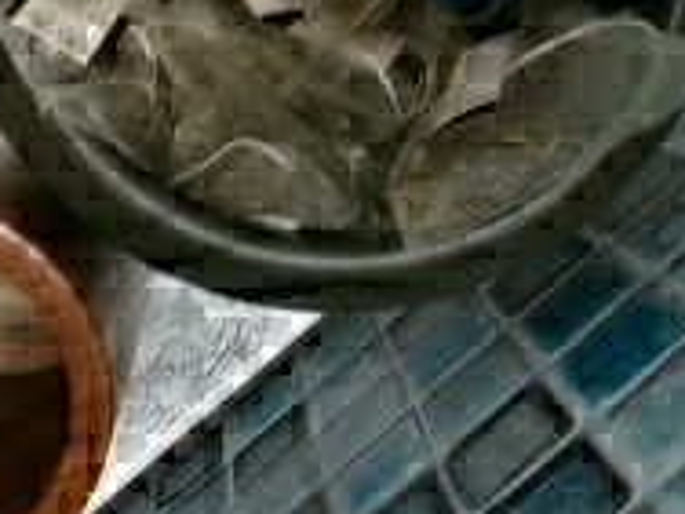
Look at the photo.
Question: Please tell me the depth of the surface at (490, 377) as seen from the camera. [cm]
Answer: approx. 28.6 cm

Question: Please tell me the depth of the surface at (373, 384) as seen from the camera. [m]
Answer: approx. 0.335 m

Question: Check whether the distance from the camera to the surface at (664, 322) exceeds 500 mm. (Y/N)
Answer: N

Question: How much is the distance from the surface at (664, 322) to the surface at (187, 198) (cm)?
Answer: approx. 10.7 cm

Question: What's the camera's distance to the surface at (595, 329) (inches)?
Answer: approx. 10.5 in

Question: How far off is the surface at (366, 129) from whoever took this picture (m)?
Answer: approx. 0.221 m

